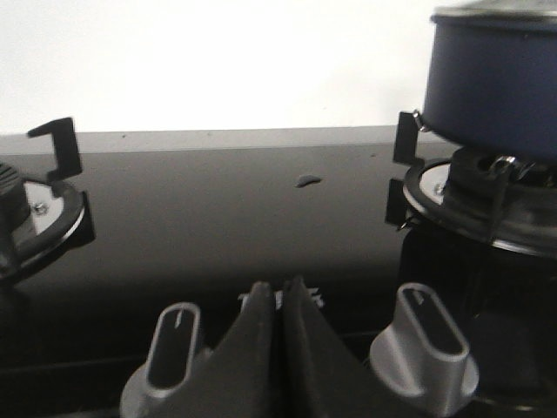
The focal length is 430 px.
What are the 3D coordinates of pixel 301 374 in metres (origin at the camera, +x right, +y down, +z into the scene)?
(0.004, 0.029, 0.070)

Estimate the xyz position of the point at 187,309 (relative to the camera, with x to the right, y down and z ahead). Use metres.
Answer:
(-0.037, 0.048, 0.174)

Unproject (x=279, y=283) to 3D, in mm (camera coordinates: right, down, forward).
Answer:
(1, 56, 263)

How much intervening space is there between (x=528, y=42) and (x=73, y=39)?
453 mm

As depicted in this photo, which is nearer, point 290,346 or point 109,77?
point 290,346

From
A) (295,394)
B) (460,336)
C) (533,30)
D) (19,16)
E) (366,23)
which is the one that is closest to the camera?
(295,394)

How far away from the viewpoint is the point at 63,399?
18.6 centimetres

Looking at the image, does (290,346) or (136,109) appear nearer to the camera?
(290,346)

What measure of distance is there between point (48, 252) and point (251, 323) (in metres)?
0.254

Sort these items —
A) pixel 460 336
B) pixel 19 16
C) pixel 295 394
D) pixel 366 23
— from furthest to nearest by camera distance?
pixel 366 23 → pixel 19 16 → pixel 460 336 → pixel 295 394

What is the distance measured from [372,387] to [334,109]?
54.1 cm

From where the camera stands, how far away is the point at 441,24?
1.034 ft

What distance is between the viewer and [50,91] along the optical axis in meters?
0.508

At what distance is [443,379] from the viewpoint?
0.502ft

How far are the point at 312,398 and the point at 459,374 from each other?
0.114 metres

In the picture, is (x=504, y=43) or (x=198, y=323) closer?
(x=198, y=323)

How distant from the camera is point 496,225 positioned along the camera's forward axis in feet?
0.978

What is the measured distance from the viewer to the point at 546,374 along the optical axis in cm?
19.9

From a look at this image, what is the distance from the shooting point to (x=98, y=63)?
50.5cm

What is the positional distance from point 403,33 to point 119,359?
0.506 meters

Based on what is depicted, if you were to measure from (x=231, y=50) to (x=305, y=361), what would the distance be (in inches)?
19.72

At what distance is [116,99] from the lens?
526mm

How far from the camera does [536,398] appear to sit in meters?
0.187
